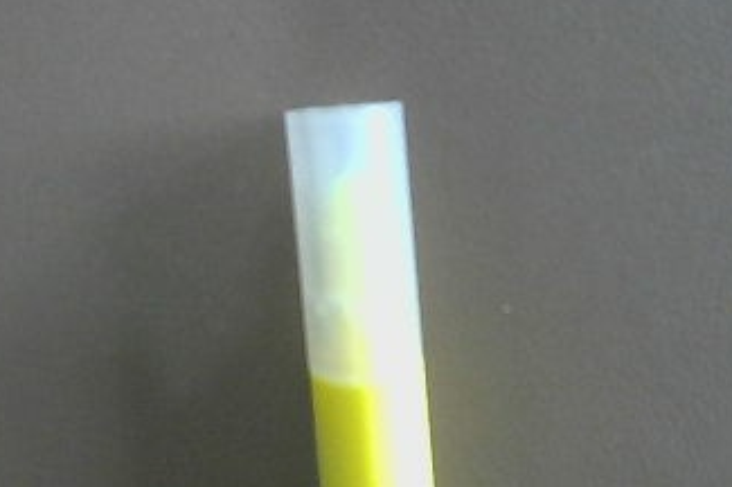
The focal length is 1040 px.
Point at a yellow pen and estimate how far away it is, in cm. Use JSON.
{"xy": [345, 149], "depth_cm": 13.3}
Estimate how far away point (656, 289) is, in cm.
14.6
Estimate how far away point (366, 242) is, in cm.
13.3
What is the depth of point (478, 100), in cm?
14.4
